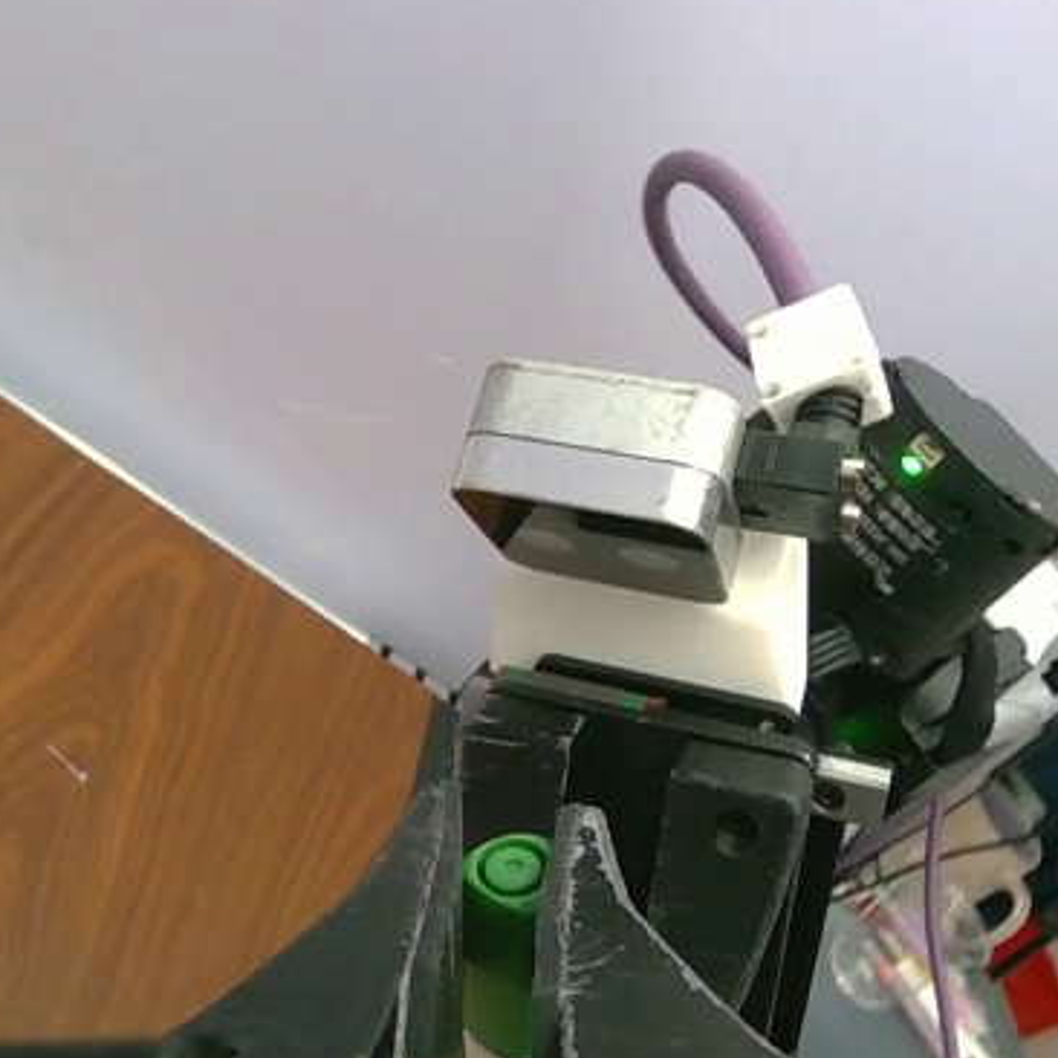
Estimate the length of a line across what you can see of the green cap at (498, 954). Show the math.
Actual size: about 2.6 cm
Opposite edges: (490, 1051), (508, 835)
Size in pixels = sqrt((508 - 490)^2 + (1051 - 835)^2) = 217 px
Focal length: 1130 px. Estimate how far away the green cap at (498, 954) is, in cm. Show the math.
Depth = focal length * actual size / size in pixels = 1130 * 2.6 / 217 = 13.5 cm
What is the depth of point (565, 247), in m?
0.666
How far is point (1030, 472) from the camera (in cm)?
25.8
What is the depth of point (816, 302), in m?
0.189
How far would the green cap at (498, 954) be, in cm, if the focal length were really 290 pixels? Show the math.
Depth = focal length * actual size / size in pixels = 290 * 2.6 / 217 = 3.5 cm
